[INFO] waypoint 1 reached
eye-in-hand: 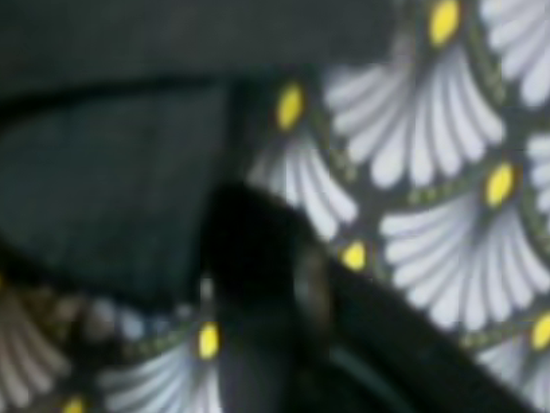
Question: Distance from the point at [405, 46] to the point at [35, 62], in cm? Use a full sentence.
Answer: The segment joining the point at [35, 62] and the point at [405, 46] has a length of 6 centimetres.

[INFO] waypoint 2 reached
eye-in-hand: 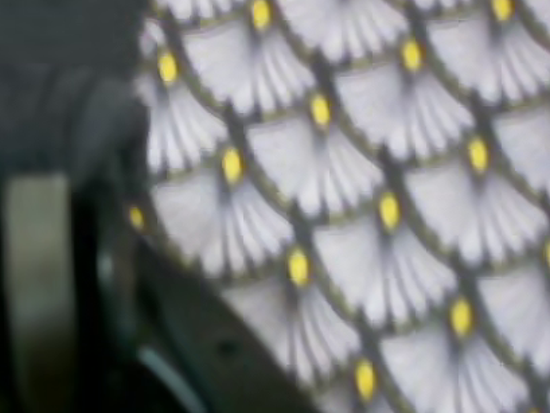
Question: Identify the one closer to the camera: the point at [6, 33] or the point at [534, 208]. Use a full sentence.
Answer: Depth-wise, of the point at [6, 33] and the point at [534, 208], the nearer is the point at [6, 33].

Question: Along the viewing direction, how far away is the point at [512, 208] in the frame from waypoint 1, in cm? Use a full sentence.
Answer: From the look of it, the point at [512, 208] in the frame from waypoint 1 is 14 centimetres from the camera.

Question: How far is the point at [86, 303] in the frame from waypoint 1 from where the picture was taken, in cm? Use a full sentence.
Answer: The image puts the point at [86, 303] in the frame from waypoint 1 at a depth of 12 centimetres.

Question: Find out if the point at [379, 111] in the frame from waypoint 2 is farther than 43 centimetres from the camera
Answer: No.

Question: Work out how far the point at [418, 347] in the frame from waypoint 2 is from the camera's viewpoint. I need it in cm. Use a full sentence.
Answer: The estimated depth of the point at [418, 347] in the frame from waypoint 2 from the camera is 18 centimetres.

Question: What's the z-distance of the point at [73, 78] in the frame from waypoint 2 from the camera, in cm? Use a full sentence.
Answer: The depth of the point at [73, 78] in the frame from waypoint 2 is 16 centimetres.

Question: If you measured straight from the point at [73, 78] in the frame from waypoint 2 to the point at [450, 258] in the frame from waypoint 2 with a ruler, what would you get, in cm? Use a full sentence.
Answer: From the point at [73, 78] in the frame from waypoint 2 to the point at [450, 258] in the frame from waypoint 2 it is 10 centimetres.

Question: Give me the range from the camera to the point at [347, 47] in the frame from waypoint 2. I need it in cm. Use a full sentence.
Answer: Relative to the camera, the point at [347, 47] in the frame from waypoint 2 sits at a depth of 20 centimetres.

